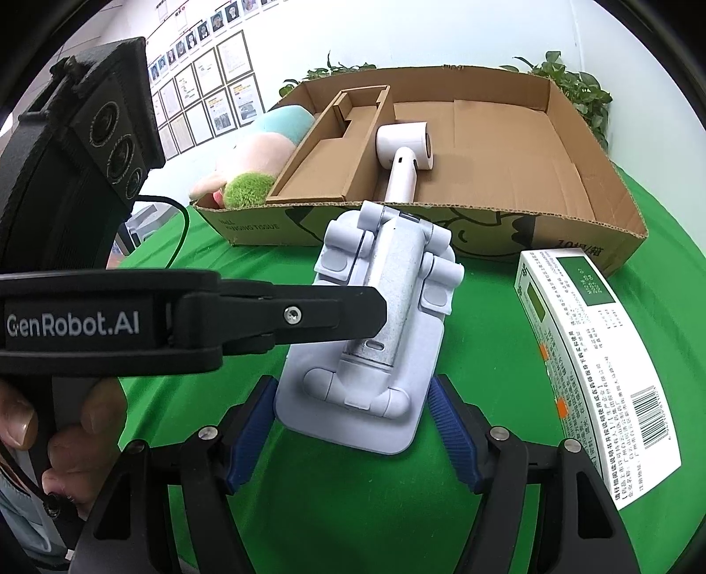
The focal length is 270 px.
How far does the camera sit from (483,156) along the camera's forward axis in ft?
0.89

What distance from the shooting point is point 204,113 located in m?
1.33

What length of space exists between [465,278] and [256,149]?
0.24m

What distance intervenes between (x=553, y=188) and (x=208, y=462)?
36.3cm

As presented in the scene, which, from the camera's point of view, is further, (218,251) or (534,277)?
(218,251)

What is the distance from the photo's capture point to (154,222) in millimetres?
1716

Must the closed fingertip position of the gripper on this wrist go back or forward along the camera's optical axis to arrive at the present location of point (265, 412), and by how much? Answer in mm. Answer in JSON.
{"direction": "back", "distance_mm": 32}

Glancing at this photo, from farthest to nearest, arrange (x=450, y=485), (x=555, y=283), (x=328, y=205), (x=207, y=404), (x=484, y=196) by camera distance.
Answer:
(x=484, y=196)
(x=328, y=205)
(x=207, y=404)
(x=555, y=283)
(x=450, y=485)

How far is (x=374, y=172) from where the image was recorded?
0.870 ft

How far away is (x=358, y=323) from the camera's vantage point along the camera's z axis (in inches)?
3.73

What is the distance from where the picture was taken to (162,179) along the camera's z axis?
1943 millimetres

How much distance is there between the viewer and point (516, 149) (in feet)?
0.87

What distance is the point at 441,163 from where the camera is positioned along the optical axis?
0.28 metres

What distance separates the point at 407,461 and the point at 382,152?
0.29m

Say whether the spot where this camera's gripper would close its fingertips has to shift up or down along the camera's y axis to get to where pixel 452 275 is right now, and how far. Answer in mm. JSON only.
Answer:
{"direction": "up", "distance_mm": 51}

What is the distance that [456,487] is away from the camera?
0.358ft

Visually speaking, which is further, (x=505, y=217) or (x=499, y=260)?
(x=499, y=260)

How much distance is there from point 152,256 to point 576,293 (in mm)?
573

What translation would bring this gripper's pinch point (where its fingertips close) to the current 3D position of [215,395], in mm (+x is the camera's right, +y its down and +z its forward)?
(-102, 29, 44)

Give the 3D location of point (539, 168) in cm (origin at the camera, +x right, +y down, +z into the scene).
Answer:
(22.7, -16.8, 24.2)

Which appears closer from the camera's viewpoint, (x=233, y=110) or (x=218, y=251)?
(x=218, y=251)

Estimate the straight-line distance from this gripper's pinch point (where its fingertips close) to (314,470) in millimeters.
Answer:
59

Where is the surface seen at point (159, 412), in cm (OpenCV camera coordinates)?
(-15.7, 8.6, 16.6)

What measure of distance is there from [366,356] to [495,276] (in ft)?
0.52

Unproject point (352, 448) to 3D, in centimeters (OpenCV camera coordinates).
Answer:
(-0.1, 7.9, 13.6)

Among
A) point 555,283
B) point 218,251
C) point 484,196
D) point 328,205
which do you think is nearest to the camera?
point 555,283

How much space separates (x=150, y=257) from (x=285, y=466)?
0.46 meters
